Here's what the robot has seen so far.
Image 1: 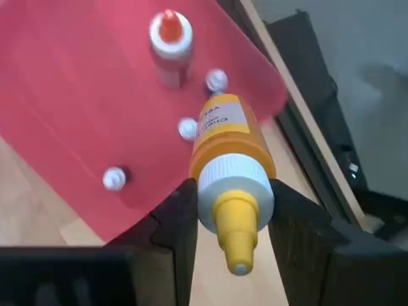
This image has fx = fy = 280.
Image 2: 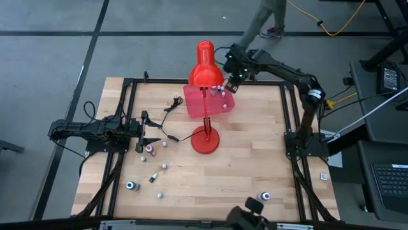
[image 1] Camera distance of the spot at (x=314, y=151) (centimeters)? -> around 27.2 cm
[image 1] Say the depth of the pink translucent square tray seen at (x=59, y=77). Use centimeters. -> around 26.8 cm
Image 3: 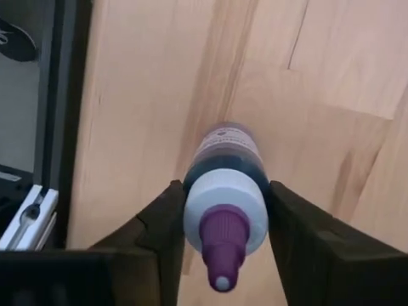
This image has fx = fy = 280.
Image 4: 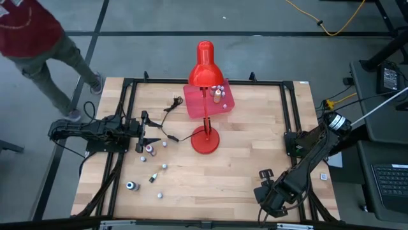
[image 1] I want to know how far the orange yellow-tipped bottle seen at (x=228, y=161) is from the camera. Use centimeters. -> around 9.6 cm
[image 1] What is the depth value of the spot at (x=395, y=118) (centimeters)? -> around 120.7 cm
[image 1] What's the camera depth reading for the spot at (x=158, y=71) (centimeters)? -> around 25.4 cm
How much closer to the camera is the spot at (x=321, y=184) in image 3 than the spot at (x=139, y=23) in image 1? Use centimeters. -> 10.1 cm
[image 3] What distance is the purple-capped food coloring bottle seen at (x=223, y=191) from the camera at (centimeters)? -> around 8.1 cm
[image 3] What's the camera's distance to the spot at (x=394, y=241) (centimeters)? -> around 17.6 cm
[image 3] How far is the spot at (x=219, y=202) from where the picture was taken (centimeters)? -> around 8.1 cm
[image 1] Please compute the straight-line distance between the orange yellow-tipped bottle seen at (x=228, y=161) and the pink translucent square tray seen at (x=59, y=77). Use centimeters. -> around 24.1 cm
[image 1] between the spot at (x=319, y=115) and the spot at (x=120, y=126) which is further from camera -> the spot at (x=319, y=115)
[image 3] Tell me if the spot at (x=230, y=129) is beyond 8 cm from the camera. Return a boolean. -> true
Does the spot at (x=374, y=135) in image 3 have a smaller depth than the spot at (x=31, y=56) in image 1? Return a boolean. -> true
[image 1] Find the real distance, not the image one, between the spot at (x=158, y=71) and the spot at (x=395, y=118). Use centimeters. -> around 130.2 cm
